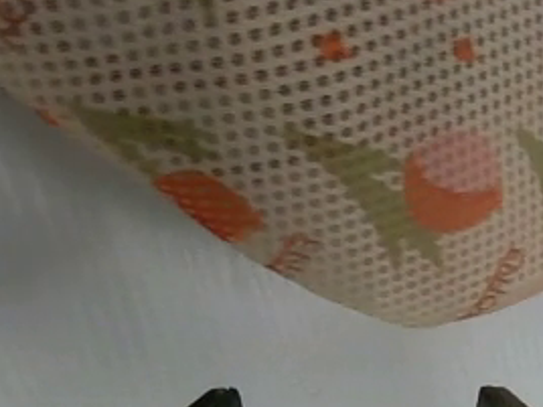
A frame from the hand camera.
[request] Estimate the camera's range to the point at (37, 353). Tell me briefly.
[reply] Along the camera's viewing axis, the point at (37, 353) is 17.9 cm out.
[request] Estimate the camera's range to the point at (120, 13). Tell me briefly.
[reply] Along the camera's viewing axis, the point at (120, 13) is 13.1 cm out.
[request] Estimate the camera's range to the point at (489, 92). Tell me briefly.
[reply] Along the camera's viewing axis, the point at (489, 92) is 15.9 cm out.
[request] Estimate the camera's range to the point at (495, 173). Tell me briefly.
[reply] Along the camera's viewing axis, the point at (495, 173) is 16.6 cm out.
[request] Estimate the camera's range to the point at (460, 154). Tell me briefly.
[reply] Along the camera's viewing axis, the point at (460, 154) is 16.1 cm out.
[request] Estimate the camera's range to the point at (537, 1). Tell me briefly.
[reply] Along the camera's viewing axis, the point at (537, 1) is 16.0 cm out.
